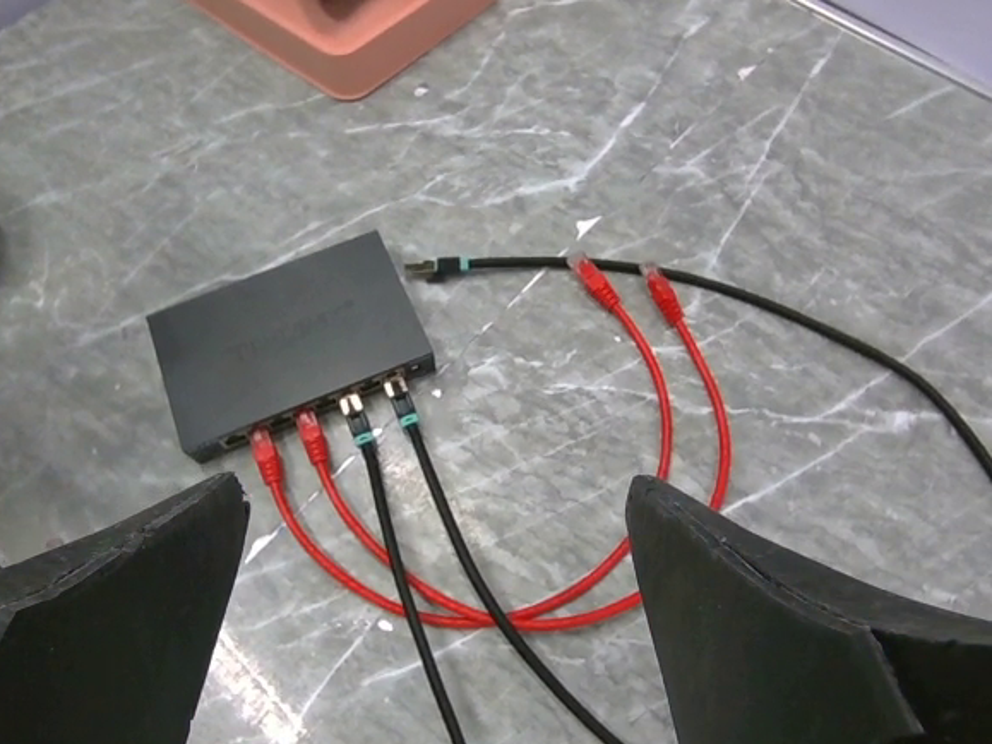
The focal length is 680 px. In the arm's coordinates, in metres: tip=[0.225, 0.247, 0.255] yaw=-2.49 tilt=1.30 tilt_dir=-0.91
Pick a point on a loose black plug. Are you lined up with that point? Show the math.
Loose black plug: at (436, 266)
Going straight down, the gripper lands at: (477, 621)
Offset right in the picture: about -0.025 m
Offset up in the picture: about 0.225 m
Picture right, in the arm's axes = (cos(yaw), sin(yaw)) = (cos(-2.49), sin(-2.49)) = (-0.795, -0.606)
Picture up, in the arm's axes = (-sin(yaw), cos(yaw)) = (0.606, -0.795)
Move = offset right * picture right + offset up * picture up = -0.025 * (-0.795, -0.606) + 0.225 * (0.606, -0.795) = (0.156, -0.164) m
Goal = tip + move = (0.225, 0.247) + (0.156, -0.164) = (0.381, 0.083) m
Distance to move = sqrt(0.156^2 + (-0.164)^2) = 0.226 m
Lined up (within 0.02 m)? 0.226 >= 0.02, so no
